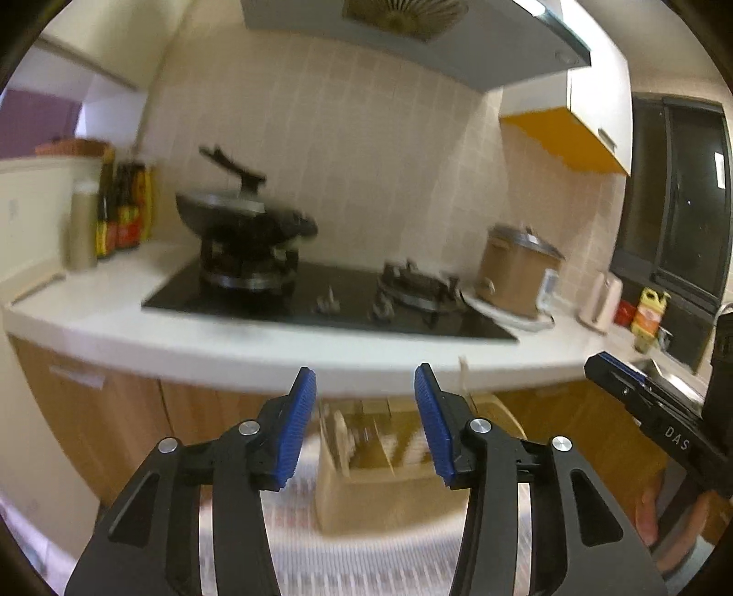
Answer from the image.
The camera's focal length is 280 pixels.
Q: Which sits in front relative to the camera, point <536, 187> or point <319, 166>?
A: Point <319, 166>
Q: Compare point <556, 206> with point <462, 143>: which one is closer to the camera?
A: Point <462, 143>
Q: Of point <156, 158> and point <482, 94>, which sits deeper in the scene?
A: Point <482, 94>
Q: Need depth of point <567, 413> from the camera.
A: 67.1 cm
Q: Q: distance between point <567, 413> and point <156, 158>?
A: 153.1 cm
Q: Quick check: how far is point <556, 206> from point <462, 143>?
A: 60.9 cm
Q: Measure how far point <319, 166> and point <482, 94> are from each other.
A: 70.2 cm
